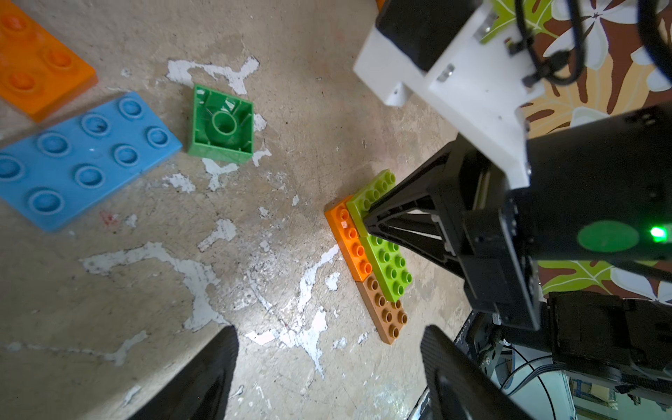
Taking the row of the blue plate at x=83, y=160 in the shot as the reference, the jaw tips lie below it.
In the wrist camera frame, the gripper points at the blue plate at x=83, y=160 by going up.
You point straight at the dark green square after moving 0.064 m left and 0.067 m up.
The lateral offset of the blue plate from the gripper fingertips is 0.110 m left.
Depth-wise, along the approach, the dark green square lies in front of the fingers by 0.079 m.
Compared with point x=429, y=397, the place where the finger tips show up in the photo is higher.
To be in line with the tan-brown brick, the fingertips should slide 0.047 m right.
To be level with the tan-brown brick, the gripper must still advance 0.085 m.
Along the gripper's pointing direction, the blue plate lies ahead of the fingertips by 0.039 m.
